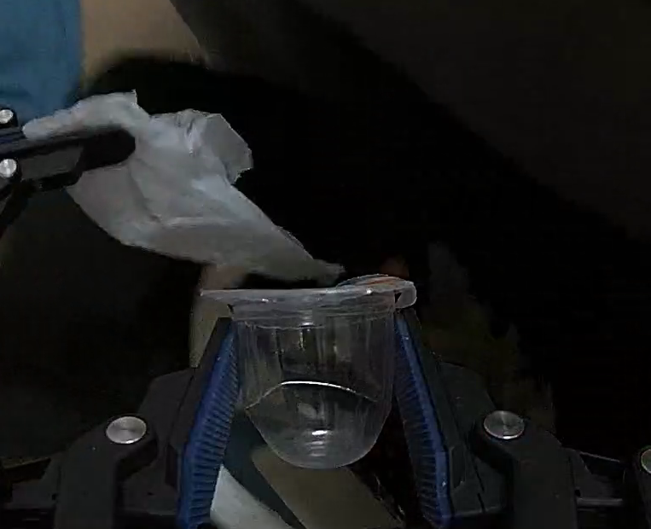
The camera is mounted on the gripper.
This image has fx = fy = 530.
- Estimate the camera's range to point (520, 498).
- Approx. 0.064 m.
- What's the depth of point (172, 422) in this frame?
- Approx. 0.086 m.
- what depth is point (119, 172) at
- Approx. 0.175 m.
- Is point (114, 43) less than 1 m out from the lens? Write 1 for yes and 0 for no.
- 1
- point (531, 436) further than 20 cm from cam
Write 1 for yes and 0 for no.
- 0
